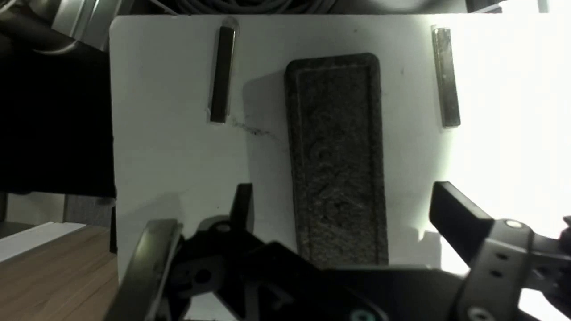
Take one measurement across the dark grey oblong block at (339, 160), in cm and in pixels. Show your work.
Real span ~ 4.9 cm
Endpoints: (290, 163), (382, 159)
Apparent span = sqrt((382 - 290)**2 + (163 - 159)**2) = 92 px
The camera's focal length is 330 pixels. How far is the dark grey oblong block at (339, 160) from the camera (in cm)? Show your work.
Depth = focal length * real span / apparent span = 330 * 4.9 / 92 = 17.6 cm
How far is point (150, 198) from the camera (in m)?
0.216
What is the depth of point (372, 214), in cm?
17.9
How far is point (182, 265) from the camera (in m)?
0.107
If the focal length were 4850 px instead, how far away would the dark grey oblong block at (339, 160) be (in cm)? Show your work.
Depth = focal length * real span / apparent span = 4850 * 4.9 / 92 = 258.3 cm
